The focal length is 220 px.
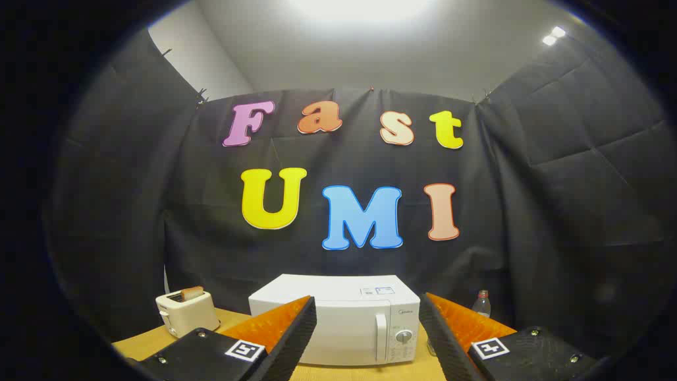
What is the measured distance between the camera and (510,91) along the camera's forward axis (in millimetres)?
695

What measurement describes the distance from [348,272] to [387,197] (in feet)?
1.328

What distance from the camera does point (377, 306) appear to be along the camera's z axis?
0.381 metres

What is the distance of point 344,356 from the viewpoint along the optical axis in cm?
35.7

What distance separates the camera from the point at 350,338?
36.6cm

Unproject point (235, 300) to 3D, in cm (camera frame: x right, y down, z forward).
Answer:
(-48.1, 52.9, 75.9)

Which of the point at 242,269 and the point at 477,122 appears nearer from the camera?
the point at 242,269

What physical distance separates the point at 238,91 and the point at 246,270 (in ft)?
7.214

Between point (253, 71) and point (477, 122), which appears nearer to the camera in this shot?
point (477, 122)

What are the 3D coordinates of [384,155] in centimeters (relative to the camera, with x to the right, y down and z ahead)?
(20.8, -18.8, 97.9)

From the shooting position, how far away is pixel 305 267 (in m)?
0.834

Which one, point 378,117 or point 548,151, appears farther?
point 378,117

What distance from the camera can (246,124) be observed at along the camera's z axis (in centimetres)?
104.9

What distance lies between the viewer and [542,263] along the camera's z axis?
1.465 feet

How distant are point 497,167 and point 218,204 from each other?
1.329 meters

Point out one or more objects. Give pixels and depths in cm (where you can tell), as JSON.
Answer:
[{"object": "bottle", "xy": [481, 304], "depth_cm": 39.7}, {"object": "white microwave", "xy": [336, 323], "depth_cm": 37.6}, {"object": "toaster", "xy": [186, 312]}]

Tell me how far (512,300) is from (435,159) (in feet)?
2.716

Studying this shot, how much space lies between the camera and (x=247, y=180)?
94.7 centimetres
